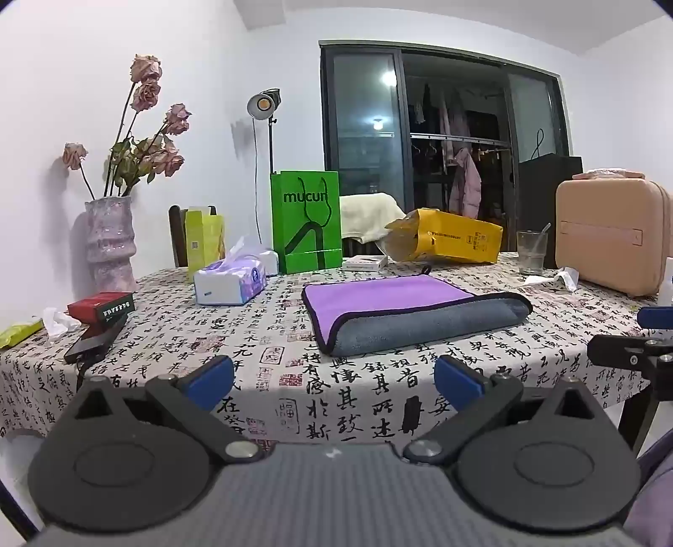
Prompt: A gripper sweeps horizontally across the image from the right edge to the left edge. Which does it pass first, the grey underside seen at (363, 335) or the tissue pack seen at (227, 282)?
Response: The grey underside

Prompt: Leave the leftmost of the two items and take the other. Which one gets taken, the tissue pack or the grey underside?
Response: The grey underside

